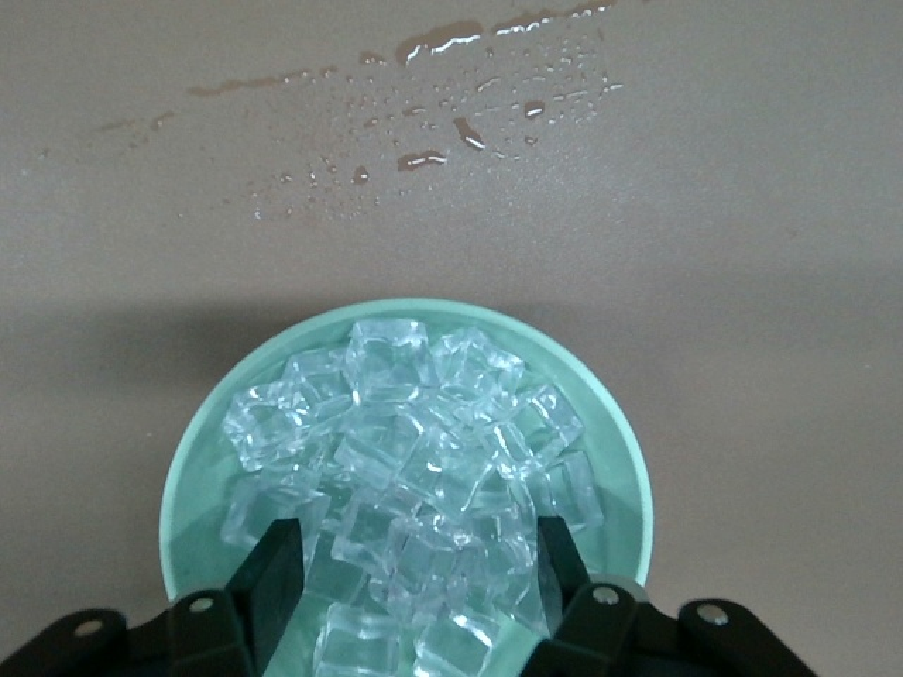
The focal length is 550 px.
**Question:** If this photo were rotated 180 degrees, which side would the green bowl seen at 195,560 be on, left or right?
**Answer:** right

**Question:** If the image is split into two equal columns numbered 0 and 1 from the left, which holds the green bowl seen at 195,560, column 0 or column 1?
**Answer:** column 0

